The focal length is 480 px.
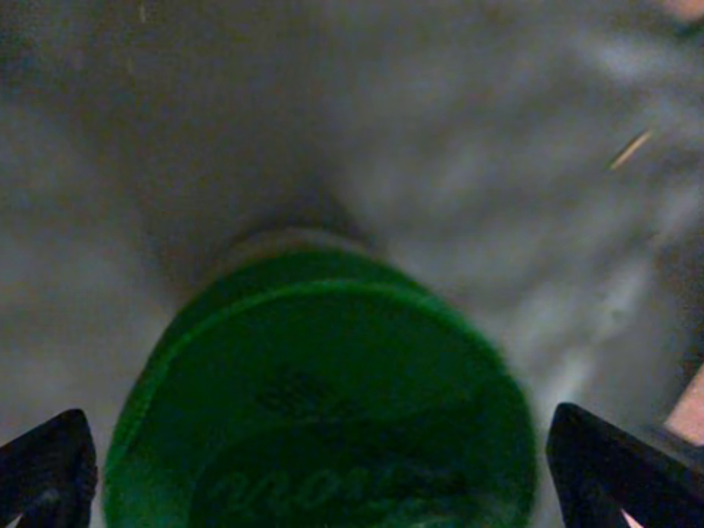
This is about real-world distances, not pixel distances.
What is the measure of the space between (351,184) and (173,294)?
0.064 metres

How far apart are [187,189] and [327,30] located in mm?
63

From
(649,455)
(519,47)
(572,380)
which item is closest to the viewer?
(649,455)

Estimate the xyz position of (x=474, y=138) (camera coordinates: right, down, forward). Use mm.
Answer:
(38, -39, 151)

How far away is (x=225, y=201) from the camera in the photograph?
142mm

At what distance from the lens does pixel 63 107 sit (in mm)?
130

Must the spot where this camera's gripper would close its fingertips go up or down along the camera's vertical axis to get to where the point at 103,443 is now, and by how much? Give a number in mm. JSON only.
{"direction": "down", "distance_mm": 24}

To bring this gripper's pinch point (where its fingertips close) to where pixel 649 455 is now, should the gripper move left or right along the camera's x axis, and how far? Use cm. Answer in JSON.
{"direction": "right", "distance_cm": 5.2}

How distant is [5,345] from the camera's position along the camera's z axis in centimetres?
13.8

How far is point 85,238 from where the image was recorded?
13.7 centimetres

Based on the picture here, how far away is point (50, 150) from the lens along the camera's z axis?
0.432 ft

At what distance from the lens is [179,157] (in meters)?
0.138

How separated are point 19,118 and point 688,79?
0.644ft

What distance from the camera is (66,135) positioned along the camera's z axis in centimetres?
13.2

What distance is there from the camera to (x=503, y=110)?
15.0 cm

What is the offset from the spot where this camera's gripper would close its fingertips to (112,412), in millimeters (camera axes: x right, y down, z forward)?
(-70, 13, 52)

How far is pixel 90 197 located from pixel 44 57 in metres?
0.040

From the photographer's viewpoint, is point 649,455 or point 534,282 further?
point 534,282

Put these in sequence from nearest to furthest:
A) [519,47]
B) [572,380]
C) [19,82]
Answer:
[19,82], [519,47], [572,380]

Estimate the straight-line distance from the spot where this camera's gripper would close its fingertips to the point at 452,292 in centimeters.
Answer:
7.8

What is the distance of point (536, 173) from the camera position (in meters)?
0.155

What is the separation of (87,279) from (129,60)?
0.065 m

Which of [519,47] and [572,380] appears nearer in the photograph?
[519,47]

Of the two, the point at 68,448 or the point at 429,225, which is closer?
the point at 68,448

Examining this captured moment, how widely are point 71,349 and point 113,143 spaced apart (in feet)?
0.212

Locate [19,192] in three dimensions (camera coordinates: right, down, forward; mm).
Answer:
(-96, -21, 132)

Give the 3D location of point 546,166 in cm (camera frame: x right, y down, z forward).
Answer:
(6.2, -3.1, 15.5)
